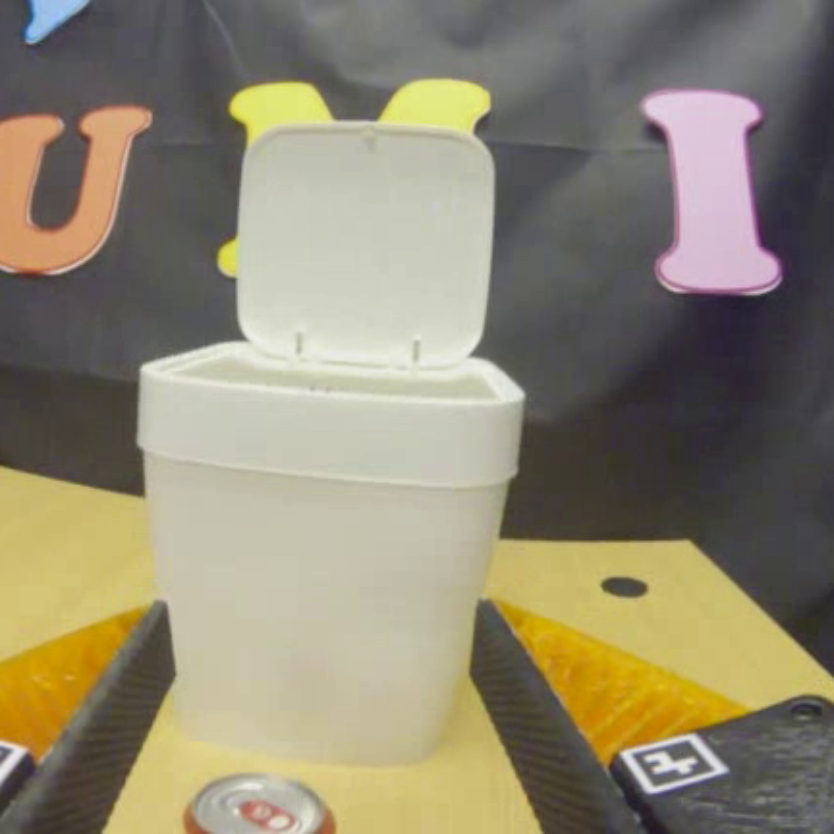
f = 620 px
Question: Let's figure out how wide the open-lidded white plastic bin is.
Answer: 7.4 inches

